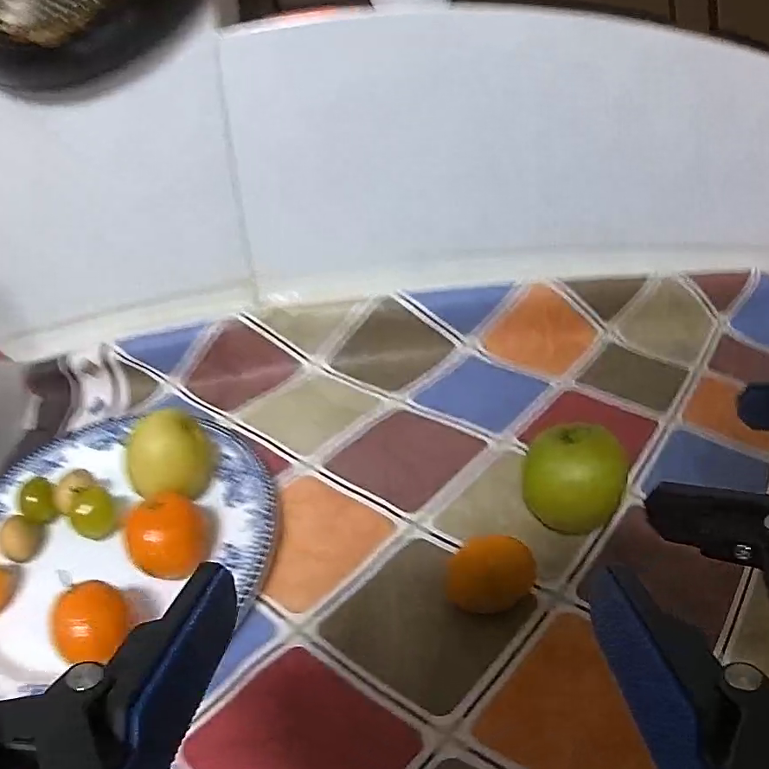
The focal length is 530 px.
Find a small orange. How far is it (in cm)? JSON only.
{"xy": [493, 567], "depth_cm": 19.8}
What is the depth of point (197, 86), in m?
0.28
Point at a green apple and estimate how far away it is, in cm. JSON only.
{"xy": [574, 474], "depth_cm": 21.7}
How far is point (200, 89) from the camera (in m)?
0.28
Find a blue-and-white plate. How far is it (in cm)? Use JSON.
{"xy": [3, 657], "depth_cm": 18.0}
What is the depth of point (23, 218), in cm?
30.0
